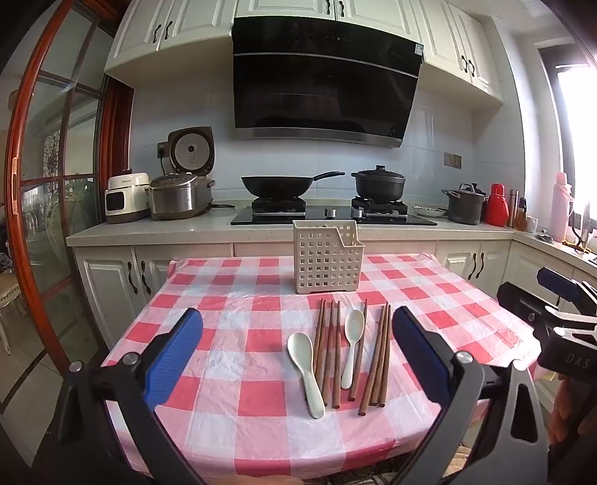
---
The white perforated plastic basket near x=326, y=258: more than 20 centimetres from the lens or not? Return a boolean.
True
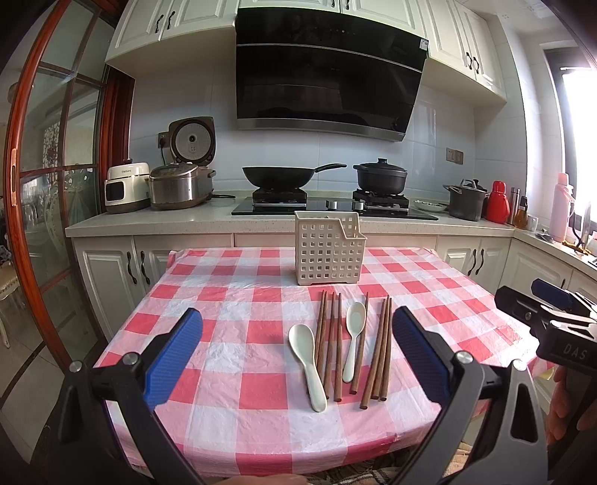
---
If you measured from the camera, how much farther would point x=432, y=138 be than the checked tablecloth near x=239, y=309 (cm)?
80.5
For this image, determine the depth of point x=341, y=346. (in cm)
30.6
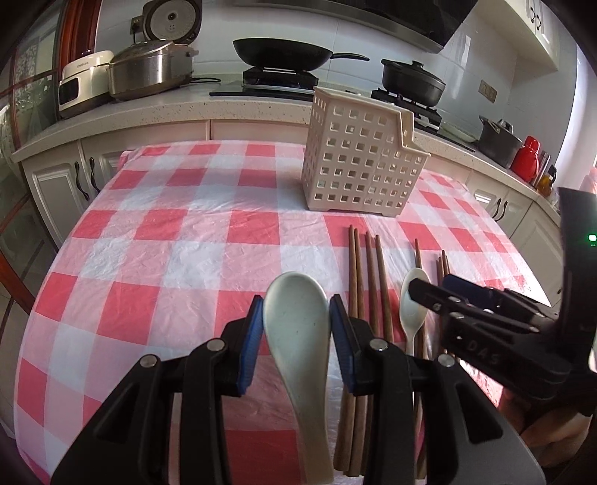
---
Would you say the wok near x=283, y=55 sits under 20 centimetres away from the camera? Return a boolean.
False
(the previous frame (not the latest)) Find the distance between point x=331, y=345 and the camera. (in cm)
31.1
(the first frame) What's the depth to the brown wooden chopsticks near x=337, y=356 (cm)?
30.2
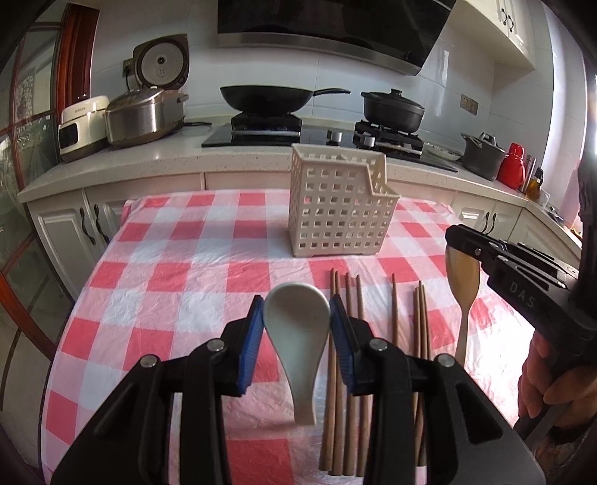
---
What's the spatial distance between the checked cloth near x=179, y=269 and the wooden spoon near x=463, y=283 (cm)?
33.3
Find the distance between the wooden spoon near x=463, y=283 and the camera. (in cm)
15.1
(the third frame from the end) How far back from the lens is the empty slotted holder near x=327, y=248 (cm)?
46.9
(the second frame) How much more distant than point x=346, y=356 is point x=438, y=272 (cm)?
26.6
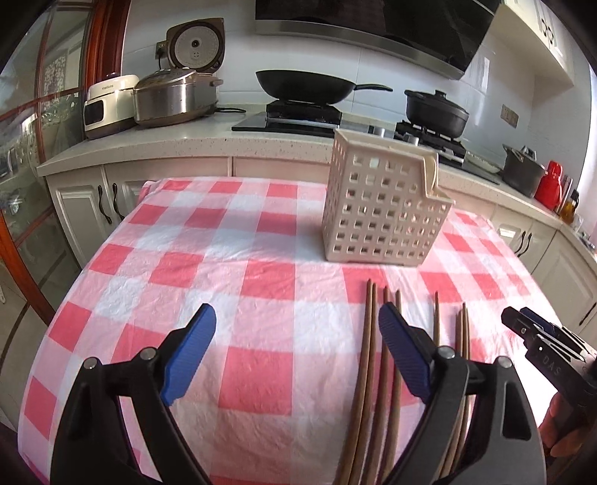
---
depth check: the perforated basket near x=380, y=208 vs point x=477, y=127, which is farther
point x=477, y=127
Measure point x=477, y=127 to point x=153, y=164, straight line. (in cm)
143.2
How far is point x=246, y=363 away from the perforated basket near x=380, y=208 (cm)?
20.1
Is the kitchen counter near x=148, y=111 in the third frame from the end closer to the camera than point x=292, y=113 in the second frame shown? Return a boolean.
True
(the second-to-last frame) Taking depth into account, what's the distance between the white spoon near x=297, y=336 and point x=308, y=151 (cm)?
27.4
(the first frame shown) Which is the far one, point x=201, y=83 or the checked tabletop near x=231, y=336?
point x=201, y=83
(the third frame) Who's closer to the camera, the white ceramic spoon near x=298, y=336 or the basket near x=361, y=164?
white ceramic spoon
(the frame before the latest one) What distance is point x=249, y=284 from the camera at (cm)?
28.7
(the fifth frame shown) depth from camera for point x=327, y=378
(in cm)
16.6
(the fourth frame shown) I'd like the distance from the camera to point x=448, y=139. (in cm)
107.4
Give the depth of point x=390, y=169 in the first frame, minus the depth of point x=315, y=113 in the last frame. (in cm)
68.6
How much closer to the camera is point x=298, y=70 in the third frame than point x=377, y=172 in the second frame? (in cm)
35.3
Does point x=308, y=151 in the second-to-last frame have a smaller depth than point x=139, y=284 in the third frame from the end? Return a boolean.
False
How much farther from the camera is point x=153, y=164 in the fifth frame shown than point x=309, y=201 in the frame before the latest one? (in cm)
14.6
